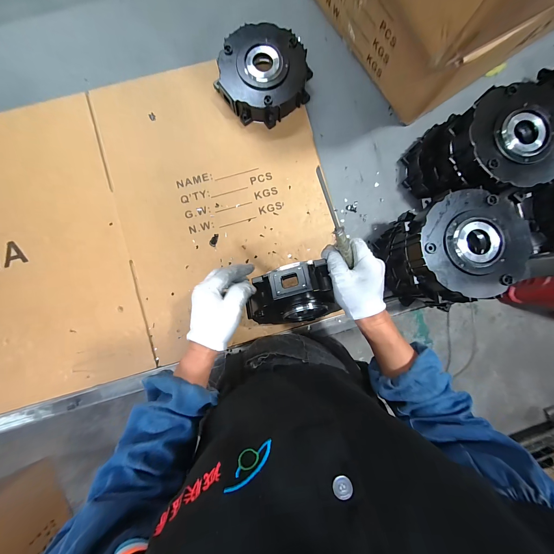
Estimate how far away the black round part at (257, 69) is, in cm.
50.2
